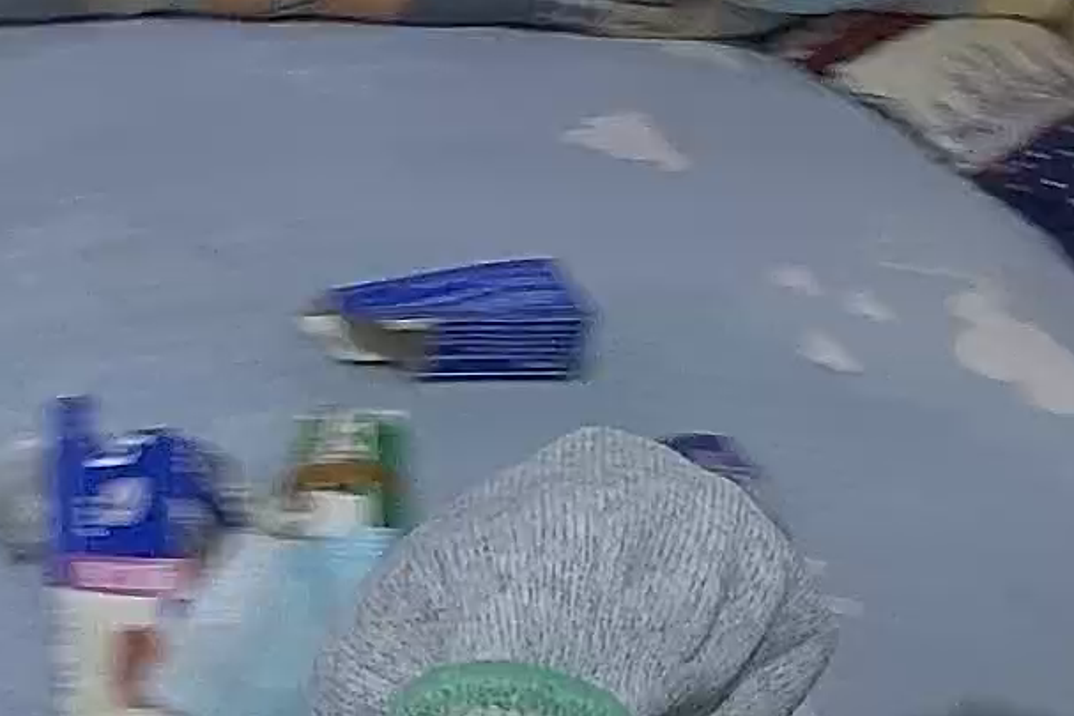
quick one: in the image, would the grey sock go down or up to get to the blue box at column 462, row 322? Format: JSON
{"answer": "up"}

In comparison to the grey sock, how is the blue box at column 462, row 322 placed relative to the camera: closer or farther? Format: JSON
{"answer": "farther"}

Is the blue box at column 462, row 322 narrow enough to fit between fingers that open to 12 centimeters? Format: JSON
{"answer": true}

